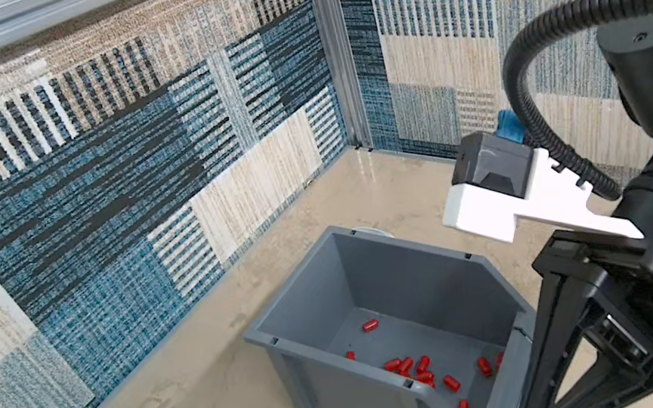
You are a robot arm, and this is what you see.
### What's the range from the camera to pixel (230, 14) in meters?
0.744 m.

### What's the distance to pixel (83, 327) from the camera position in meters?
0.657 m.

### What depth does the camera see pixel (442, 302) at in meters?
0.553 m.

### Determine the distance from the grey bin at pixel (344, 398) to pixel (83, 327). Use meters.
0.330 m.

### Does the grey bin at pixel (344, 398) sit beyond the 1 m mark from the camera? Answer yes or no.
No.

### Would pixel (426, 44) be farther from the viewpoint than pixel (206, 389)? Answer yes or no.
Yes.

